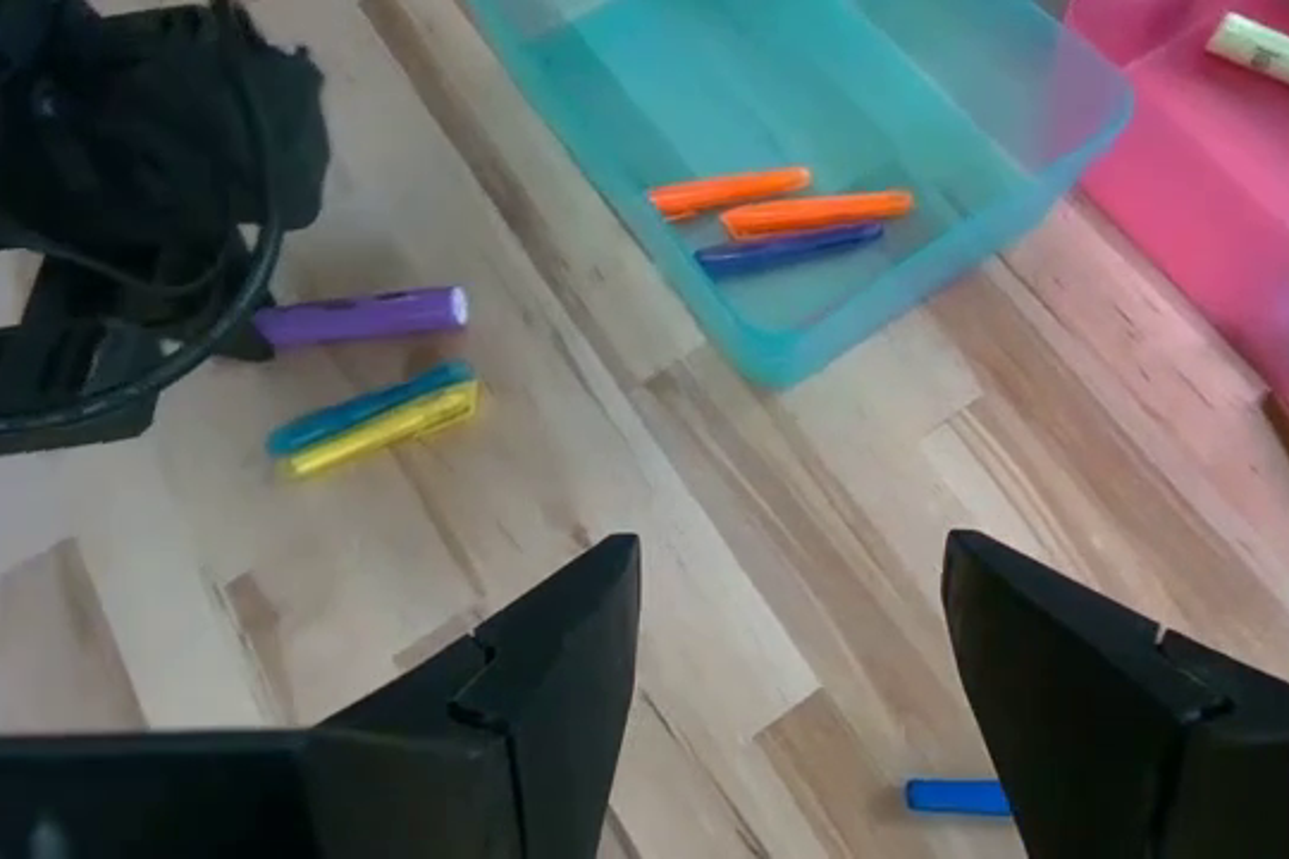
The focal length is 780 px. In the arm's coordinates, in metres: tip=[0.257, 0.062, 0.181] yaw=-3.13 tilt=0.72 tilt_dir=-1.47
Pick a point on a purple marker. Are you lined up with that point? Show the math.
Purple marker: at (392, 313)
Spot straight below the gripper: (793, 660)
Gap right in the image ≈ -0.162 m
Gap up in the image ≈ 0.136 m
Image right, in the arm's axes = (cos(yaw), sin(yaw)) = (cos(-3.13), sin(-3.13)) = (-1.000, -0.012)
Image up, in the arm's axes = (-sin(yaw), cos(yaw)) = (0.012, -1.000)
Move = gap right × image right + gap up × image up = -0.162 × (-1.000, -0.012) + 0.136 × (0.012, -1.000) = (0.164, -0.134) m
Goal = tip + move = (0.257, 0.062) + (0.164, -0.134) = (0.421, -0.072) m
Length of the move = √(0.164² + (-0.134)²) = 0.212 m
Lined up (within 0.02 m)? 0.212 ≥ 0.02, so no
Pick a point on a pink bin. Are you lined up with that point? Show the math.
Pink bin: at (1199, 211)
Spot straight below the gripper: (793, 660)
Gap right in the image ≈ 0.168 m
Gap up in the image ≈ 0.171 m
Image right, in the arm's axes = (cos(yaw), sin(yaw)) = (cos(-3.13), sin(-3.13)) = (-1.000, -0.012)
Image up, in the arm's axes = (-sin(yaw), cos(yaw)) = (0.012, -1.000)
Move = gap right × image right + gap up × image up = 0.168 × (-1.000, -0.012) + 0.171 × (0.012, -1.000) = (-0.166, -0.173) m
Goal = tip + move = (0.257, 0.062) + (-0.166, -0.173) = (0.091, -0.111) m
Length of the move = √((-0.166)² + (-0.173)²) = 0.240 m
Lined up (within 0.02 m)? 0.240 ≥ 0.02, so no
